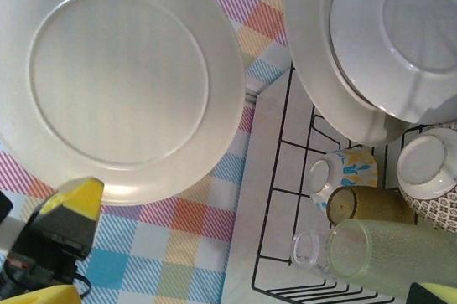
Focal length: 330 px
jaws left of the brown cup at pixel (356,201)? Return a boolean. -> True
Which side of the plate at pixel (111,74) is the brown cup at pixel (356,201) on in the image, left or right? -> Right.
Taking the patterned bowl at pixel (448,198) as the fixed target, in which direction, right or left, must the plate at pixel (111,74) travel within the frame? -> Right.
